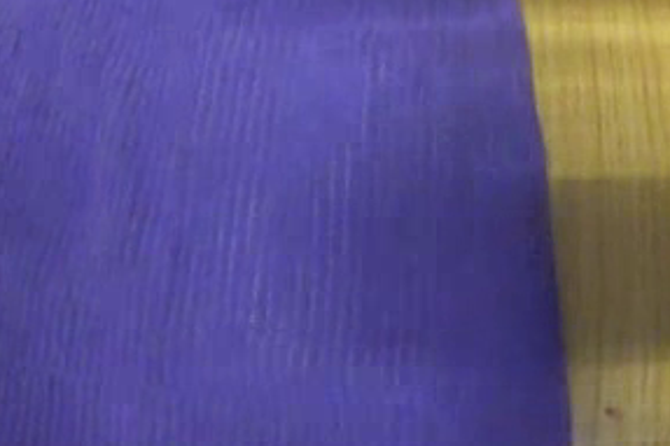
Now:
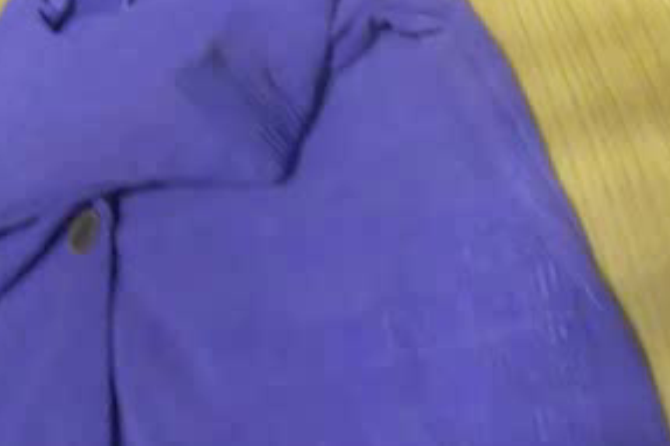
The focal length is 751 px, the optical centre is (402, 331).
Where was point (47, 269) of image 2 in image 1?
out of view
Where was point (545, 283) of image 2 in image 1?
out of view
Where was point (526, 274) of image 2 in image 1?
out of view
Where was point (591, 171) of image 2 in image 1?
out of view
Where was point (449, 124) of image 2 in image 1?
out of view
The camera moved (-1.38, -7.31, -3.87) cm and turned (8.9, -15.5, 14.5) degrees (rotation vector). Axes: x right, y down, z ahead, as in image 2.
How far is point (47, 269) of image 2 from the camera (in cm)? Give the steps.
Same point in image 1: out of view, so can't triangulate
Depth ≈ 29.6 cm
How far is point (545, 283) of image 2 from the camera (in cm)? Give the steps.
Same point in image 1: out of view, so can't triangulate
Depth ≈ 21.4 cm
